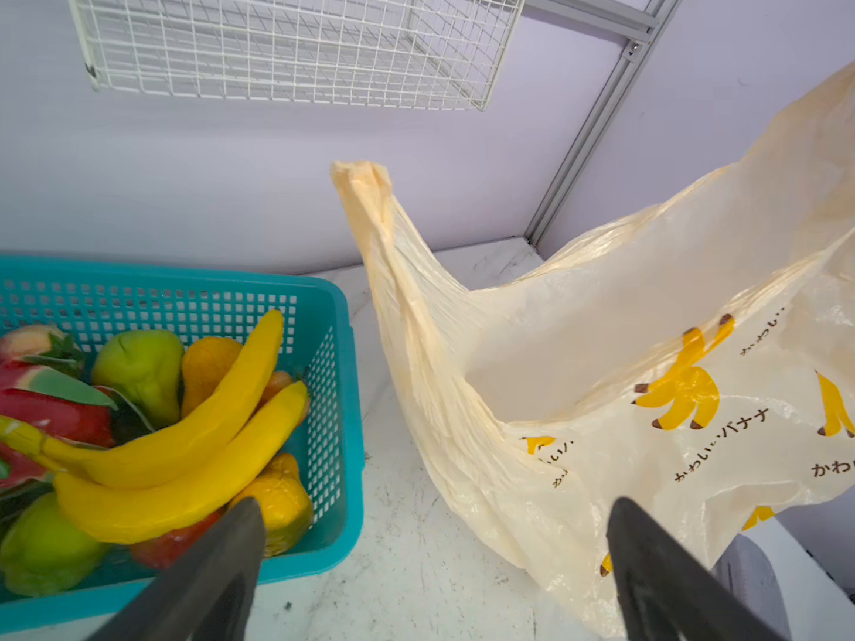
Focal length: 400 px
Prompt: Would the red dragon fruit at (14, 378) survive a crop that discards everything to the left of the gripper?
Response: No.

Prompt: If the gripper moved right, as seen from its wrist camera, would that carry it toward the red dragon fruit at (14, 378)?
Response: No.

